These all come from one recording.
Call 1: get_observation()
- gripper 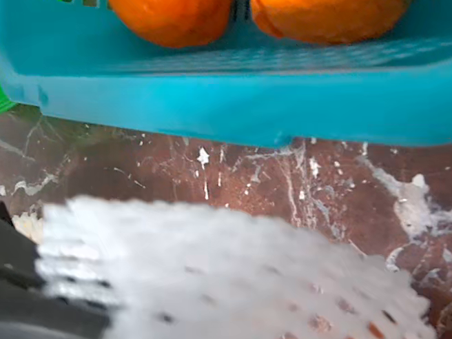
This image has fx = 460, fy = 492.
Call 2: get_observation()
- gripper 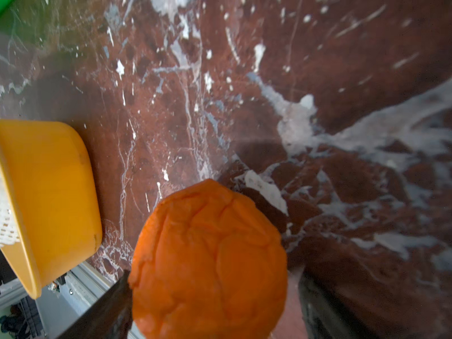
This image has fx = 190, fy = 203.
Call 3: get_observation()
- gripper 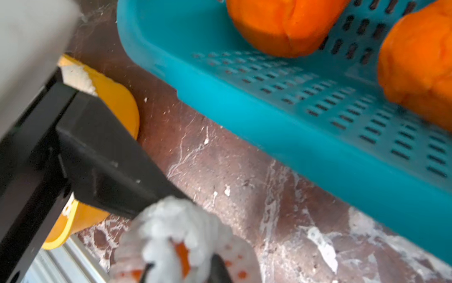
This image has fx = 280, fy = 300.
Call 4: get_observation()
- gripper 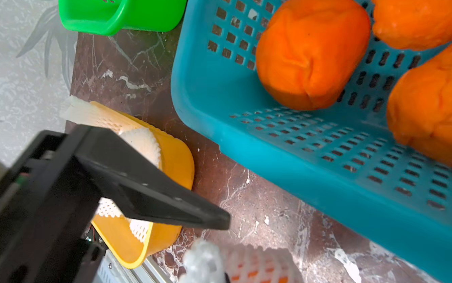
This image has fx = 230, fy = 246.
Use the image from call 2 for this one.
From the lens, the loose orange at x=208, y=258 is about 7.1 cm away.
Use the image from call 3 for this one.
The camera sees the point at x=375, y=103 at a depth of 16.1 cm.
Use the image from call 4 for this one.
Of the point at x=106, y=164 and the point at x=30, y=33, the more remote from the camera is the point at x=30, y=33.
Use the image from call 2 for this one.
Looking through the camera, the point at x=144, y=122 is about 13.6 cm away.
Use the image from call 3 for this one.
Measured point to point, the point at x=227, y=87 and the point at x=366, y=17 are 12.2 cm apart.
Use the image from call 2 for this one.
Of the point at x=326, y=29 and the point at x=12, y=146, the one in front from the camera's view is the point at x=326, y=29.
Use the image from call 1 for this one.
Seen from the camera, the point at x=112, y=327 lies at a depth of 10.0 cm.
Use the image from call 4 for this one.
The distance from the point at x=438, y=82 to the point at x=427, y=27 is 3.5 cm.
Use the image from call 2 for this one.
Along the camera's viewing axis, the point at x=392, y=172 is 7.2 cm out.
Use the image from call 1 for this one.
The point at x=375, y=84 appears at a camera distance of 9.4 cm.
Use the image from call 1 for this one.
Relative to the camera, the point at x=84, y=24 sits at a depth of 25.8 cm.
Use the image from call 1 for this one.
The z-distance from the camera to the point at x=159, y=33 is 23.7 cm.
